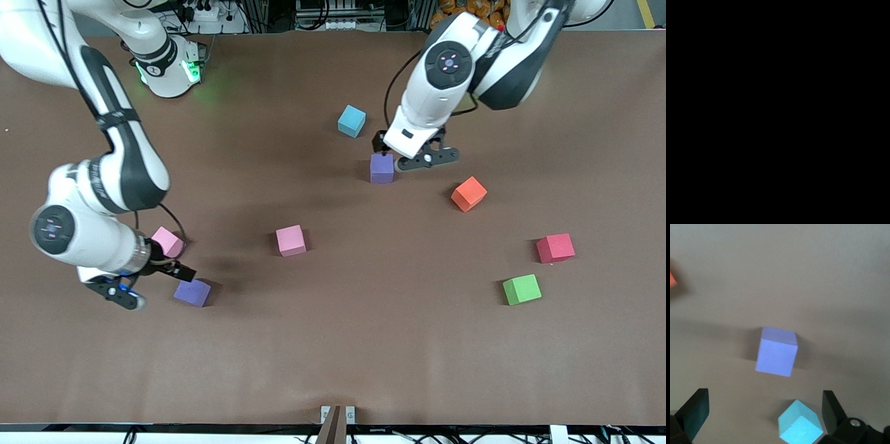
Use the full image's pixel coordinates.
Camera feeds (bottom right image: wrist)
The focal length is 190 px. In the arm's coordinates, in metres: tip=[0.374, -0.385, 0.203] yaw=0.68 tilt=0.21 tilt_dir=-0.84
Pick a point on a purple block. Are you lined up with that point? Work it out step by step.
Purple block: at (776, 350)
Spot straight below the gripper: (770, 336)
Gap right in the picture ≈ 0.010 m
Gap up in the picture ≈ -0.021 m
Picture right, in the arm's axes = (cos(yaw), sin(yaw)) = (cos(0.68), sin(0.68)) = (0.778, 0.629)
Picture up, in the arm's axes = (-sin(yaw), cos(yaw)) = (-0.629, 0.778)
Move = gap right * picture right + gap up * picture up = 0.010 * (0.778, 0.629) + (-0.021) * (-0.629, 0.778) = (0.021, -0.010) m
New position = tip + move = (0.374, -0.385) + (0.021, -0.010) = (0.395, -0.395) m
Length of the move = sqrt(0.021^2 + (-0.010)^2) = 0.023 m
Lined up (within 0.02 m)? 0.023 >= 0.02, so no
